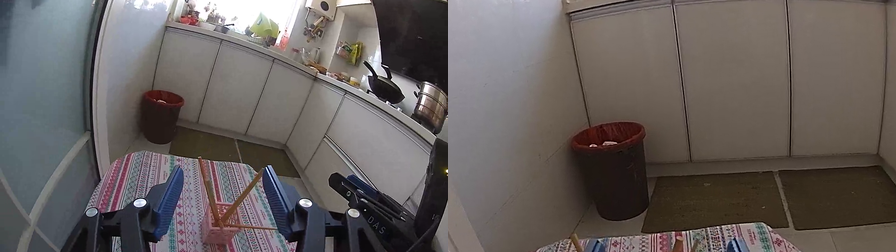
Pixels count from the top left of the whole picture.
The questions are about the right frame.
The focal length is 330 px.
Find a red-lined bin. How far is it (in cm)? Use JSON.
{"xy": [610, 169], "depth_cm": 108.3}
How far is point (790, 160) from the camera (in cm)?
128.1
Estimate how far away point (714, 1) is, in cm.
103.1
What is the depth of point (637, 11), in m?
1.086
